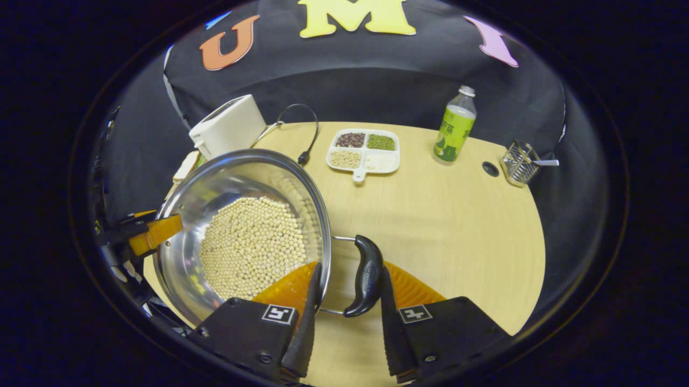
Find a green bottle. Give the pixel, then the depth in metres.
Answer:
(455,126), 0.265 metres

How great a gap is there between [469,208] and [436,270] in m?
0.161

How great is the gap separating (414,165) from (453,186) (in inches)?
4.09

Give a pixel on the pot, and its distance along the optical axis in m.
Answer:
(215, 188), 0.212 m

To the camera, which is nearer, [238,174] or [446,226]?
[238,174]

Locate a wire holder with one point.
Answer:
(519, 161)

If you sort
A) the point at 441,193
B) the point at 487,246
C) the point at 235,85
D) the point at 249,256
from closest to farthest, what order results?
the point at 249,256 < the point at 487,246 < the point at 441,193 < the point at 235,85

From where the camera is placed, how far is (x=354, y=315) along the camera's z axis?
99 mm

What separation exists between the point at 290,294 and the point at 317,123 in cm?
49.0

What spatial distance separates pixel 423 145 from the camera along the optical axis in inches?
16.06

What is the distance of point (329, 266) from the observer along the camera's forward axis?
125mm

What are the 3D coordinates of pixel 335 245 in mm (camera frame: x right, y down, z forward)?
(-18, 88, 272)

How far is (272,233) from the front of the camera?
21.3cm

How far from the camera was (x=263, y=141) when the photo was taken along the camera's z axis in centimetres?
47.5

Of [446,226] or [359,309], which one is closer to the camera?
[359,309]

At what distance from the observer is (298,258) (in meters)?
0.190

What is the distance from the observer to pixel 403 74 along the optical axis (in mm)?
387

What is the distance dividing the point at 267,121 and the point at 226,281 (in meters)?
0.681

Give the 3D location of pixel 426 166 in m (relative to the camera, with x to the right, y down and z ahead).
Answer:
(0.185, -0.081, 0.362)

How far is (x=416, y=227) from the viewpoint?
0.915ft
